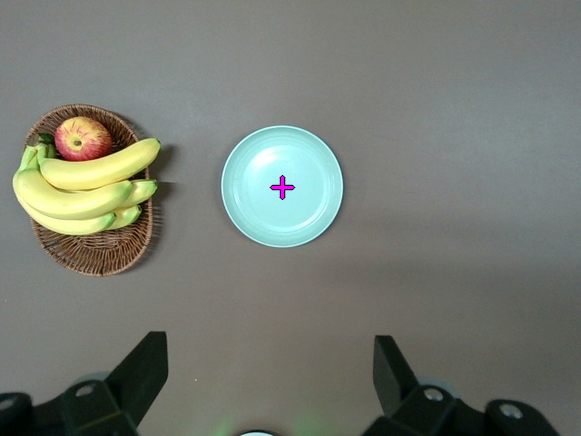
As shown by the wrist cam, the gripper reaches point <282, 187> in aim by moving up.
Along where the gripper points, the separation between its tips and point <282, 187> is 44.0 cm.
